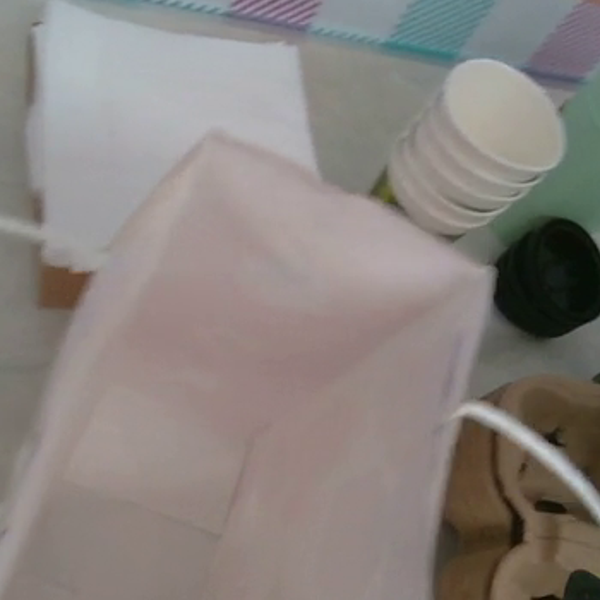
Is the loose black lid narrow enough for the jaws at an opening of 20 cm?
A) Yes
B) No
A)
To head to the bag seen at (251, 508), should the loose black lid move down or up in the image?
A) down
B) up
A)
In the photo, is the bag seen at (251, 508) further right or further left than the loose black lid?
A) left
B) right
A)
